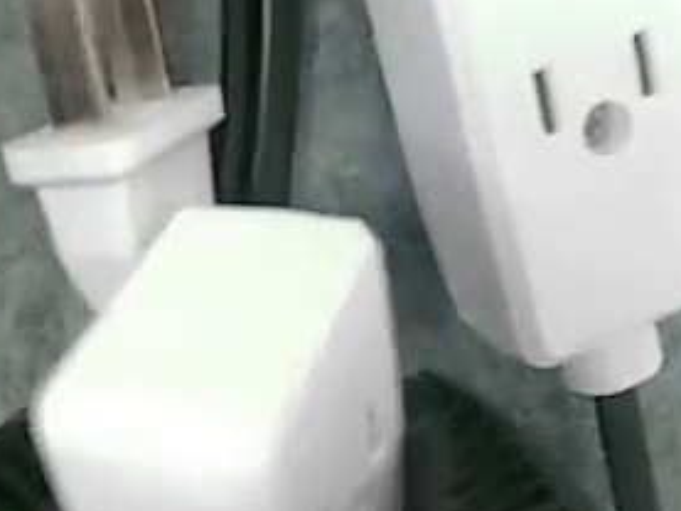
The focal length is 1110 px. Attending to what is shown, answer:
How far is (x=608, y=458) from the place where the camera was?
0.469 feet

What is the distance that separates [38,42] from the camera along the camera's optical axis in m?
0.113

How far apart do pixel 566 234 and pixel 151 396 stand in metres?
0.047

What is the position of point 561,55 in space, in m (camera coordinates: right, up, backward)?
(0.022, 0.020, -0.112)

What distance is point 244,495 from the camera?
0.097m

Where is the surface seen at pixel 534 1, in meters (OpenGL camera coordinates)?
(0.019, 0.025, -0.110)

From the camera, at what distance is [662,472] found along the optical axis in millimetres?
152

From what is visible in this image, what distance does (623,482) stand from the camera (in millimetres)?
142

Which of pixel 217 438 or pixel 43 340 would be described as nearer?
pixel 217 438

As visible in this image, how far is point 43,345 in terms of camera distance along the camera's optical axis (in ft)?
0.397

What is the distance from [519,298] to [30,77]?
0.056 meters

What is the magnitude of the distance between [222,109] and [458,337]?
0.042m

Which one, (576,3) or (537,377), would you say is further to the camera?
(537,377)

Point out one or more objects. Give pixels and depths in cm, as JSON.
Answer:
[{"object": "plug", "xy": [220, 389], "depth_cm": 9.7}]

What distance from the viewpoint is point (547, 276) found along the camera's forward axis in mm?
117

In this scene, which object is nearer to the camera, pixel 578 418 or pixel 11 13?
pixel 11 13

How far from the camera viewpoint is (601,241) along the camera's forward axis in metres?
0.118
